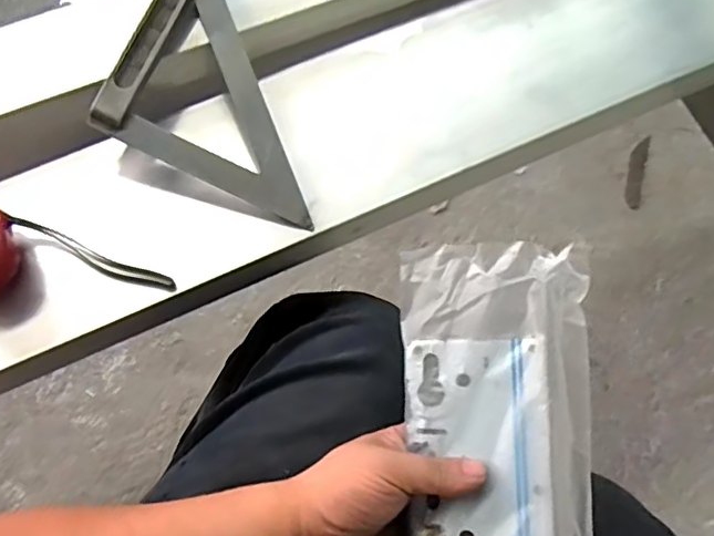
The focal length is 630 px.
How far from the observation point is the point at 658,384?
38.61 inches

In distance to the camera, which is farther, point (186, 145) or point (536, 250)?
point (186, 145)

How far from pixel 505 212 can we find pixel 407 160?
540 millimetres

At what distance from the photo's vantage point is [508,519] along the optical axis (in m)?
0.366

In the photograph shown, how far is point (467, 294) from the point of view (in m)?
0.401

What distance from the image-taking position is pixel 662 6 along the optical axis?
0.605 meters

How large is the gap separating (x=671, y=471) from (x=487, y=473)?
68.3 cm

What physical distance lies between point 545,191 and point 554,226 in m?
0.060

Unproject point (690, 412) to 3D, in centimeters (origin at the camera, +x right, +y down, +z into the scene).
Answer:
(48.6, 21.5, 96.2)

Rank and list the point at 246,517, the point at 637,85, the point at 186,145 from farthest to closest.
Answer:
the point at 637,85
the point at 186,145
the point at 246,517

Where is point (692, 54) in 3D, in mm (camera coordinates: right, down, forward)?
(285, -181, 582)

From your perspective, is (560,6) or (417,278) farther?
(560,6)

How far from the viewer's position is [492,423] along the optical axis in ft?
1.248

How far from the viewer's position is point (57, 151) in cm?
51.4

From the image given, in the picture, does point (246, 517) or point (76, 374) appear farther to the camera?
point (76, 374)

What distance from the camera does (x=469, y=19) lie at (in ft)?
1.924

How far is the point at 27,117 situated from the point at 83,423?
1.704ft

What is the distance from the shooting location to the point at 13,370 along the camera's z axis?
0.443 metres

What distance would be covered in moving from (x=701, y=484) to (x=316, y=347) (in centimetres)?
72.4

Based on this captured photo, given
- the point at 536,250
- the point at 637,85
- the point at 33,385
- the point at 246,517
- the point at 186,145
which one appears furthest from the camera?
the point at 33,385

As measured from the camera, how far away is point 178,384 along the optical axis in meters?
0.898

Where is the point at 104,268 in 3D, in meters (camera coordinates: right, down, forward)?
(-0.191, 0.001, 0.462)

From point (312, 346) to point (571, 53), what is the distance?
0.343 m
